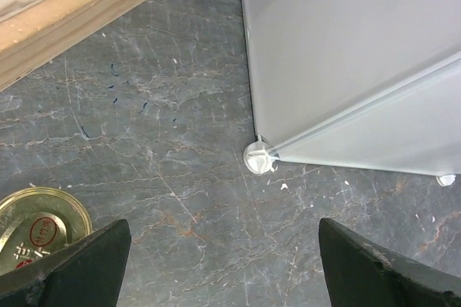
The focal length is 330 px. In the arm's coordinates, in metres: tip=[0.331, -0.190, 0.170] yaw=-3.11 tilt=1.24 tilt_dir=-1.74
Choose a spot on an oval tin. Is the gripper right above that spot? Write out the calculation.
Oval tin: pixel (35, 222)
Spot straight below the gripper: (131, 254)
Error right in the picture ≈ -0.076 m
Error up in the picture ≈ 0.014 m
Picture right, in the arm's axes = (cos(yaw), sin(yaw)) = (cos(-3.11), sin(-3.11)) = (-1.000, -0.032)
Picture up, in the arm's axes = (-sin(yaw), cos(yaw)) = (0.032, -1.000)
Move = error right × picture right + error up × picture up = -0.076 × (-1.000, -0.032) + 0.014 × (0.032, -1.000) = (0.076, -0.012) m
Goal = tip + move = (0.331, -0.190) + (0.076, -0.012) = (0.407, -0.202) m
Distance to move = √(0.076² + (-0.012)²) = 0.077 m
Lined up (within 0.02 m)? 0.077 ≥ 0.02, so no
